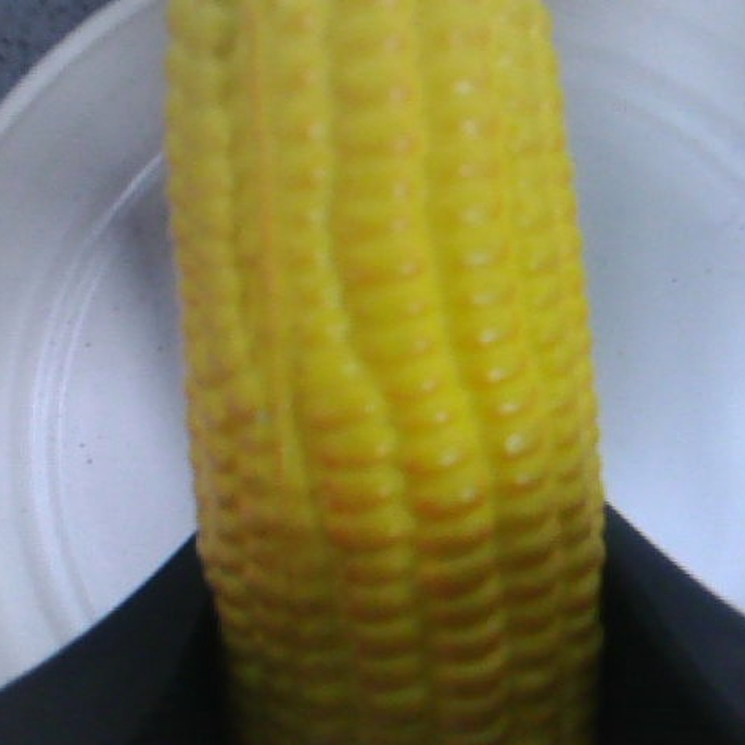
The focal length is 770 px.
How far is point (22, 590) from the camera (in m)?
0.154
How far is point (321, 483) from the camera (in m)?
0.077
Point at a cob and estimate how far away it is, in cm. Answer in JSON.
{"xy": [372, 193], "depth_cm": 7.5}
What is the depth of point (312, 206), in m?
0.075
